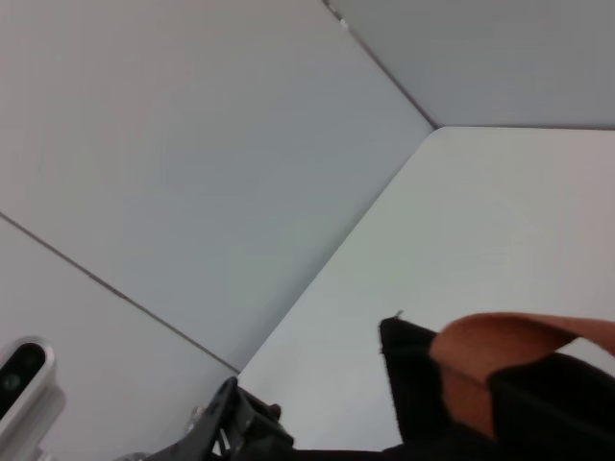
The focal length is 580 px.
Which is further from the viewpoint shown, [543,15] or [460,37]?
[460,37]

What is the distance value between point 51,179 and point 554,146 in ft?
1.639

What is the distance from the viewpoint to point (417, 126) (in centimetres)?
75.1

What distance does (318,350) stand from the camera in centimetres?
62.4

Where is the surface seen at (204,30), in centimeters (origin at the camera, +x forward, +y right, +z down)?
(62.4, -11.7, -21.5)

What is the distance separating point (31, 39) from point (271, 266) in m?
0.355

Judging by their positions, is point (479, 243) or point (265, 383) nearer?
point (479, 243)

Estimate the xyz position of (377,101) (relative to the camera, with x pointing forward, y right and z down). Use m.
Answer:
(0.722, 0.078, -0.162)

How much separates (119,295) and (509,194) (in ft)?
1.422

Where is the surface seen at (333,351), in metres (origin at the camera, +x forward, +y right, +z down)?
(0.601, 0.020, 0.124)

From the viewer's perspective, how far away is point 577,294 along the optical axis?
16.74 inches

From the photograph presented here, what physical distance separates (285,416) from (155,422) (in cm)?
21.2

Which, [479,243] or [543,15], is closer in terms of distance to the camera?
[543,15]

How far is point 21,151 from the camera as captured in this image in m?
0.587

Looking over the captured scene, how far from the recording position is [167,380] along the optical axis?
709 mm

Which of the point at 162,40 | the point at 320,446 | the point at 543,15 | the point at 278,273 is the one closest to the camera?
the point at 543,15

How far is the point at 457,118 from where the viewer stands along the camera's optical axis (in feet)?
2.231

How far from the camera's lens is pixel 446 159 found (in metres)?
0.672

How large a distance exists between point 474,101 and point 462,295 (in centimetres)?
23.1

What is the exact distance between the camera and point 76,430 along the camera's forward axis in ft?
2.240

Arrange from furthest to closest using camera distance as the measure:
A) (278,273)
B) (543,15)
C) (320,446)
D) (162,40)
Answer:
(278,273) → (162,40) → (320,446) → (543,15)

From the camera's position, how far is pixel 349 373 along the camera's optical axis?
0.563m

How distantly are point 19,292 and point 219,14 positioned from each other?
0.363m
